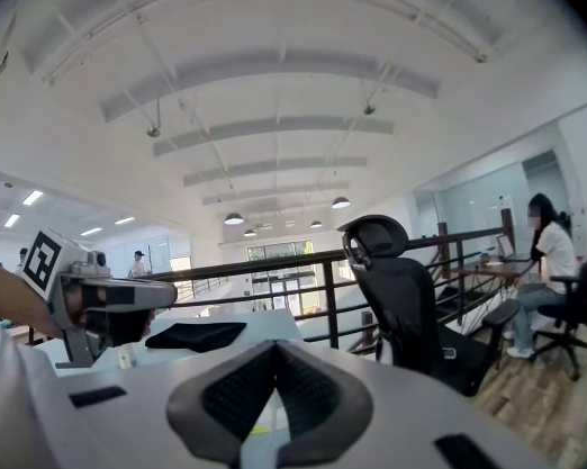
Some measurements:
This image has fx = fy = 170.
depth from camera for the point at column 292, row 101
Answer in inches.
Approximately 109.8 inches.
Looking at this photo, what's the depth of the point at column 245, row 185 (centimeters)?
Approximately 521.1 centimeters.
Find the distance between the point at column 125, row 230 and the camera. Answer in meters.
Approximately 4.225 meters.
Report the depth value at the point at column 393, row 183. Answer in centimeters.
Approximately 426.5 centimeters.
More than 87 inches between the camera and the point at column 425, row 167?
Yes.
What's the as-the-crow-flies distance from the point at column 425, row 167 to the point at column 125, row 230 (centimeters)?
Approximately 865.8 centimeters.
